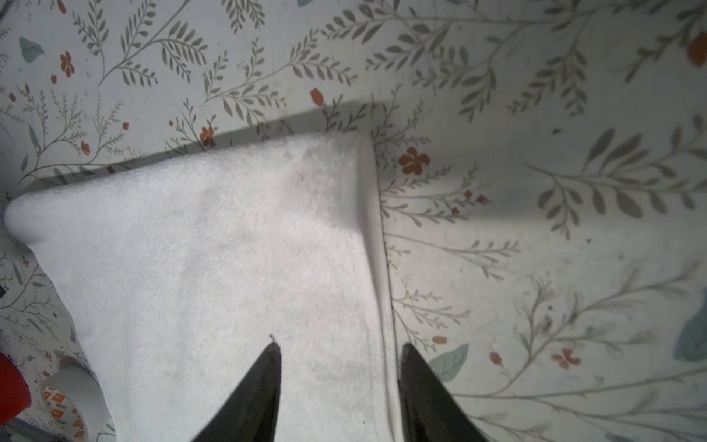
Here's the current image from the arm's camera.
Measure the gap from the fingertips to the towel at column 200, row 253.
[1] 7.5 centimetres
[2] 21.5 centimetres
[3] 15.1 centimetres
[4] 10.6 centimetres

[3]

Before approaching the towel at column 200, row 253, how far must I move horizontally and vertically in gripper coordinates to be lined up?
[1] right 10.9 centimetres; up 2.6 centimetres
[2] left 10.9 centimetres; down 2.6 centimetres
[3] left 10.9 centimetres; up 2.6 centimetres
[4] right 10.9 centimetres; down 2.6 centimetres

[2]

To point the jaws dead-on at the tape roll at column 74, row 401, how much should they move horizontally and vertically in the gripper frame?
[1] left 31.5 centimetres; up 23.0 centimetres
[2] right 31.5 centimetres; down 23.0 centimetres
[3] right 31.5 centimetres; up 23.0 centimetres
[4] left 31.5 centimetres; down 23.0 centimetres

[4]

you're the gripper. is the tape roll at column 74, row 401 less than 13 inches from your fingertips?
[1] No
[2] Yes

[1]

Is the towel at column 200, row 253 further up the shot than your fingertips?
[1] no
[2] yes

[2]

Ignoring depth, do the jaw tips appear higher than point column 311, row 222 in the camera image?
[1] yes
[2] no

[2]

